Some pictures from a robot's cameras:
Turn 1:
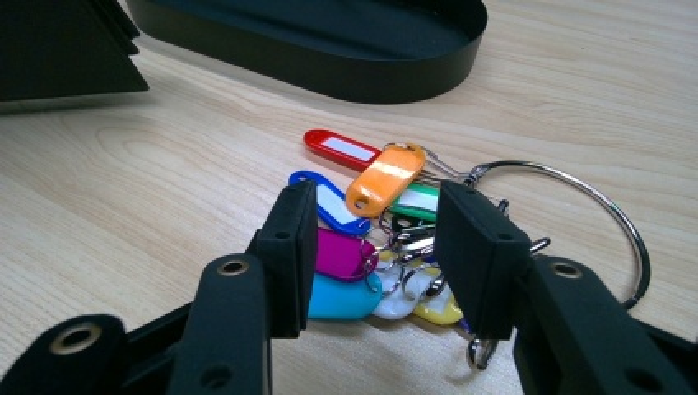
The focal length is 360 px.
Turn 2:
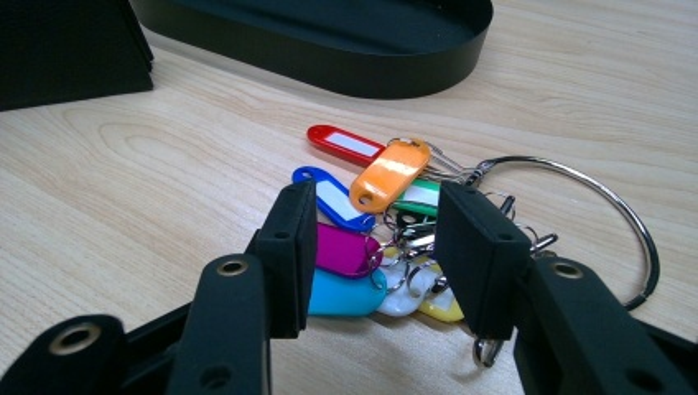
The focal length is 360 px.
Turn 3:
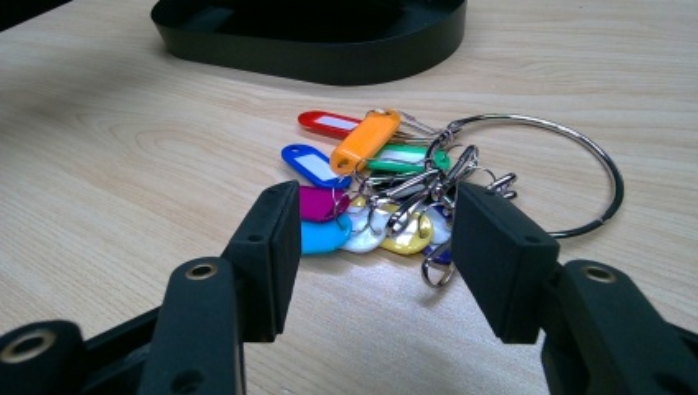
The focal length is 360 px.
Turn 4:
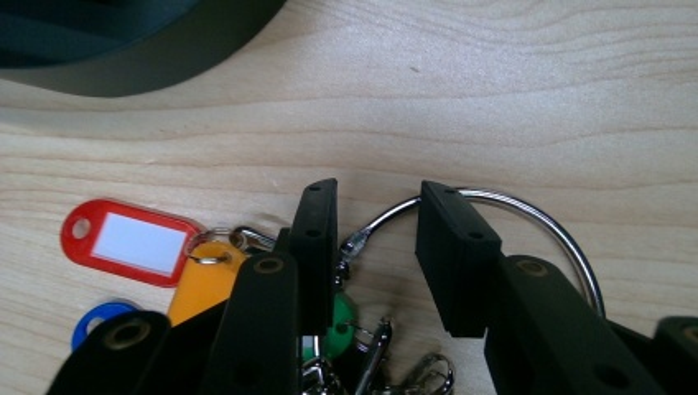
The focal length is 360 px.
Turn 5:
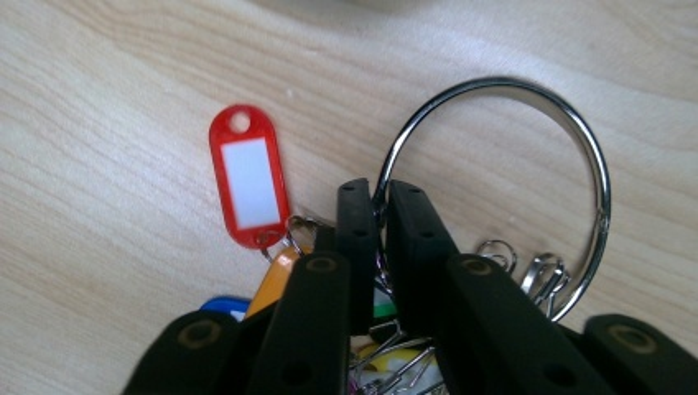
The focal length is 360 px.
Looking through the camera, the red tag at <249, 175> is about 12 cm away.
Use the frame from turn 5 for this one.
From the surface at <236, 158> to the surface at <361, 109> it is 4 cm.
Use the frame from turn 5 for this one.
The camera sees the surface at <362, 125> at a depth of 12 cm.
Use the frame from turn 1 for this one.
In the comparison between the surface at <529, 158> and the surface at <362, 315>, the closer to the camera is the surface at <362, 315>.
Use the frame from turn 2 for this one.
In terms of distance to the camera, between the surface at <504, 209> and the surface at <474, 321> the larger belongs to the surface at <504, 209>.
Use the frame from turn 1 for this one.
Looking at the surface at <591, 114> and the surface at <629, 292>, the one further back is the surface at <591, 114>.
